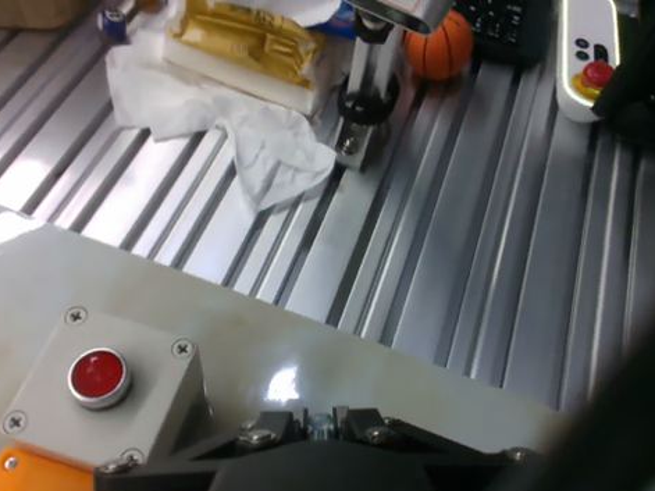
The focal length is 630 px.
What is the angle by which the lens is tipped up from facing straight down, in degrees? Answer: approximately 34 deg
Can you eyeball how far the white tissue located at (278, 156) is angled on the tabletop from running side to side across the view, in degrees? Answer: approximately 35 deg
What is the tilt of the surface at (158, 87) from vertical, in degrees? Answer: approximately 78 deg
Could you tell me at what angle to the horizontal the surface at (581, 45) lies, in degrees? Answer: approximately 0 deg
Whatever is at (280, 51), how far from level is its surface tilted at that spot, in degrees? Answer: approximately 66 deg
